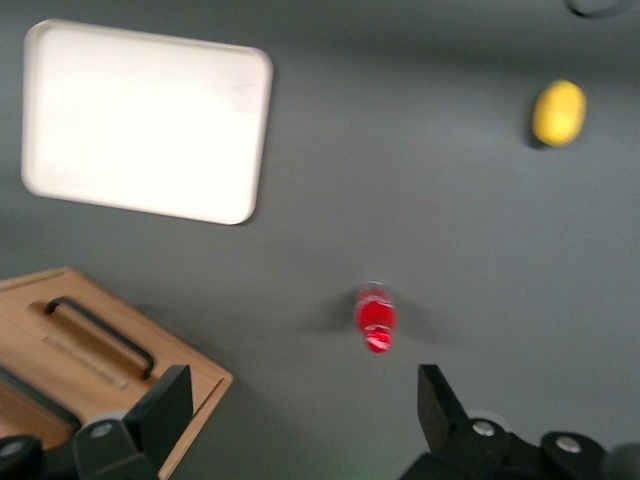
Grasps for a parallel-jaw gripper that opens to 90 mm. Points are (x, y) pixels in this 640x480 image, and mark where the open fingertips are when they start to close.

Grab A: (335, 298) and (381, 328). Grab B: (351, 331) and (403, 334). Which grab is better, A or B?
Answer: B

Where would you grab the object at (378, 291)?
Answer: [[345, 327], [410, 331]]

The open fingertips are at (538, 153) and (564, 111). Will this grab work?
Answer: No

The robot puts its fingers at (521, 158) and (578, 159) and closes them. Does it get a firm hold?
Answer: No

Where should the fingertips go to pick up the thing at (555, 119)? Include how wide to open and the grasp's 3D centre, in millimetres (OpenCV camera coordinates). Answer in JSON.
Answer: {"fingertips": [[525, 115], [582, 116]], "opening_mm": 84, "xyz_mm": [342, -185, 569]}

